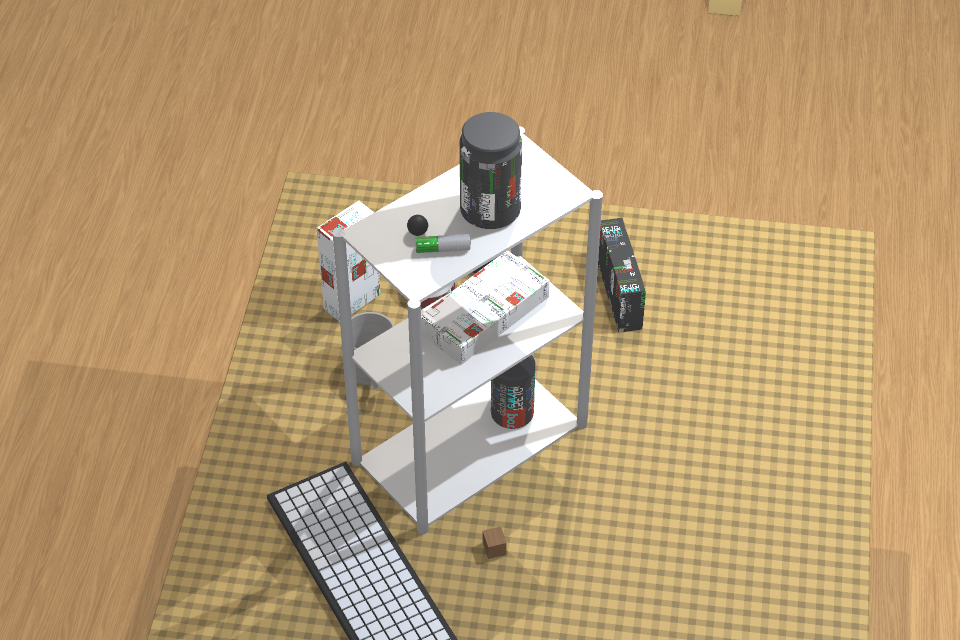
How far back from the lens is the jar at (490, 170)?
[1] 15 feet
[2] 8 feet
[2] 8 feet
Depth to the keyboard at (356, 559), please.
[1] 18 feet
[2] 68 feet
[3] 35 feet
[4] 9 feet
[4] 9 feet
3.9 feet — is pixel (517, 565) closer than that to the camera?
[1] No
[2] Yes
[1] No
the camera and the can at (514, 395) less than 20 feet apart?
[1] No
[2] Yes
[2] Yes
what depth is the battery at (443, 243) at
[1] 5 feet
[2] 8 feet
[2] 8 feet
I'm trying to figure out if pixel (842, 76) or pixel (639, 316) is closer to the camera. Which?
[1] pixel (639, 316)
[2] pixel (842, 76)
[1] pixel (639, 316)
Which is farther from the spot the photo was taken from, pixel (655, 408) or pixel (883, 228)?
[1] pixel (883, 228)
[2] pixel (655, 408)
[1] pixel (883, 228)
